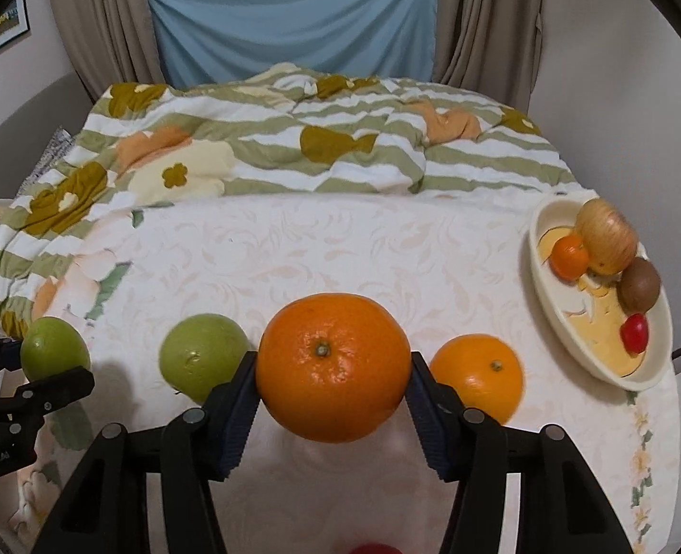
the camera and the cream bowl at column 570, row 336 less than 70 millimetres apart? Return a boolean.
false

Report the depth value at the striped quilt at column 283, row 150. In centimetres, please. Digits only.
59.4

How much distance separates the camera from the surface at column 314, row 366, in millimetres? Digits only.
86

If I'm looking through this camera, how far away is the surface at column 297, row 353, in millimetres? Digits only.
89

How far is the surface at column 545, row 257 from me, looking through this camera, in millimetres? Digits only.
215

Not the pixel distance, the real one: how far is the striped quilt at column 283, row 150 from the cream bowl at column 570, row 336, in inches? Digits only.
24.1

